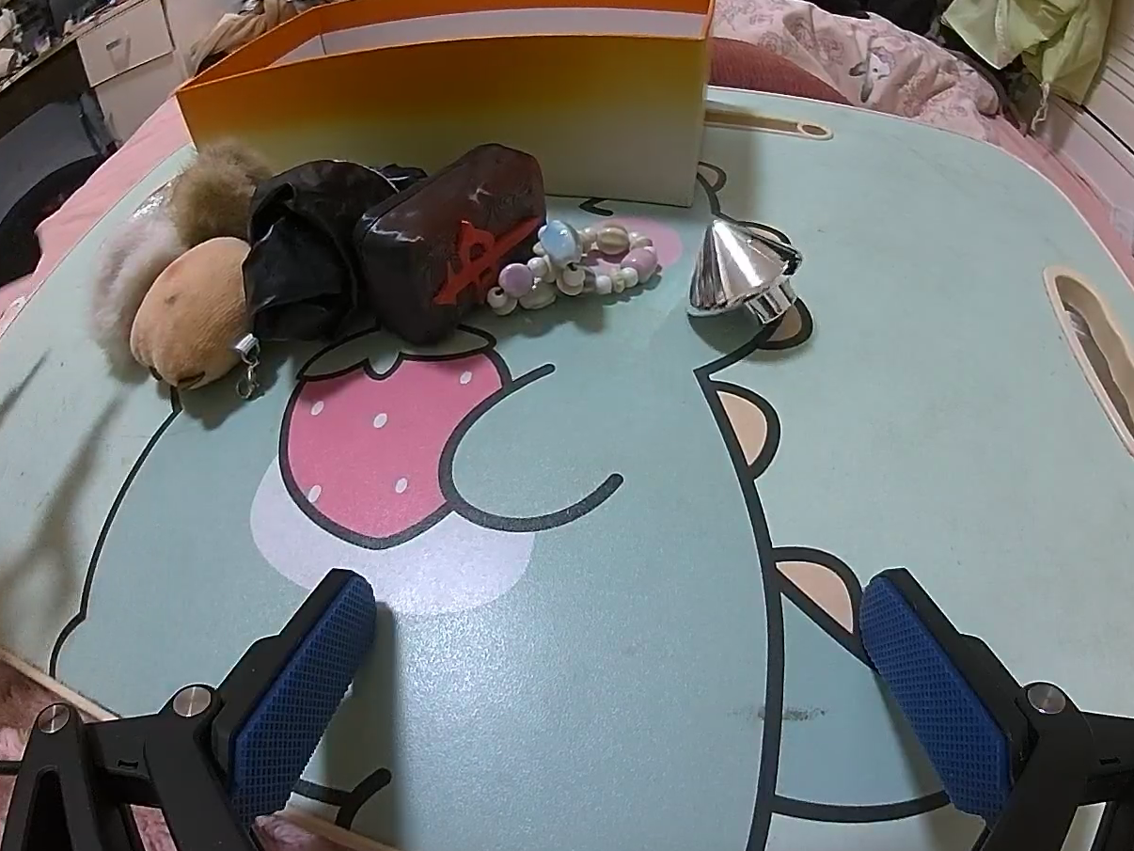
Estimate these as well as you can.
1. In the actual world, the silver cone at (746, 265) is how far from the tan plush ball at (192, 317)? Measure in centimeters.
16.2
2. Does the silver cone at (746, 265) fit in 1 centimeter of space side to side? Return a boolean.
false
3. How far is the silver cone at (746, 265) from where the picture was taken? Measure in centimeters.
15.0
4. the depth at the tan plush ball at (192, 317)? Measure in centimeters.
13.8
